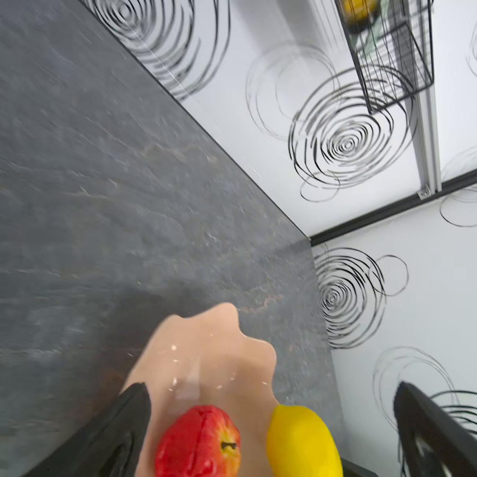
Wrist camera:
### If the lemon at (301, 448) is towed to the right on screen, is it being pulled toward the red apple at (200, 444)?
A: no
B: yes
A

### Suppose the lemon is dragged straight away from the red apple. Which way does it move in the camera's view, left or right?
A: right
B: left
A

